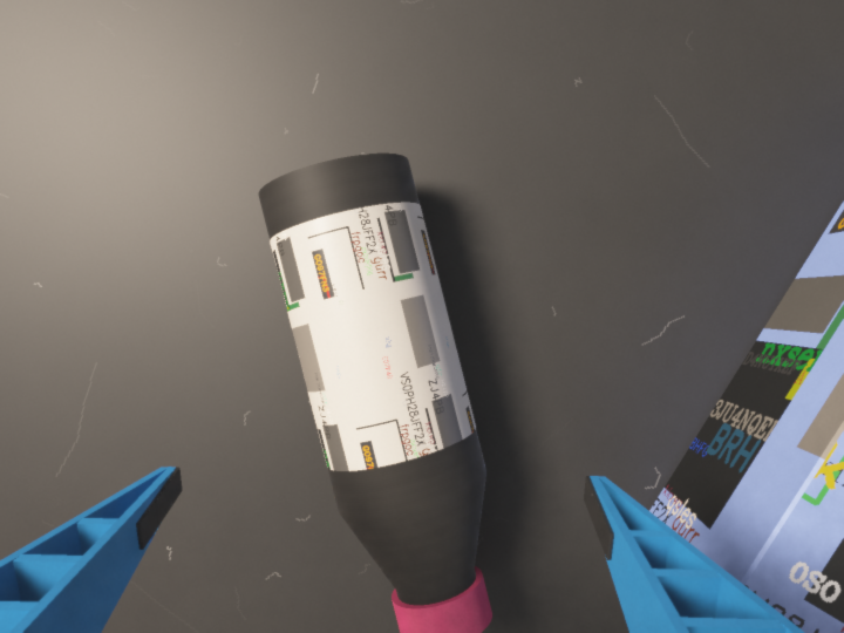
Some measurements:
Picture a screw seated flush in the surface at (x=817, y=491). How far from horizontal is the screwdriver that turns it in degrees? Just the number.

90

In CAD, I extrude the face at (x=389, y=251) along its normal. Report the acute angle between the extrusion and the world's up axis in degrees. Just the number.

34

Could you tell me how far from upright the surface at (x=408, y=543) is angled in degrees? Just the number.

68

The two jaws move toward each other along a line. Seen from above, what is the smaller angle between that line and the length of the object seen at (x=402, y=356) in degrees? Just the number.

75

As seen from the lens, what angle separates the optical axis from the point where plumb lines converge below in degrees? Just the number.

4

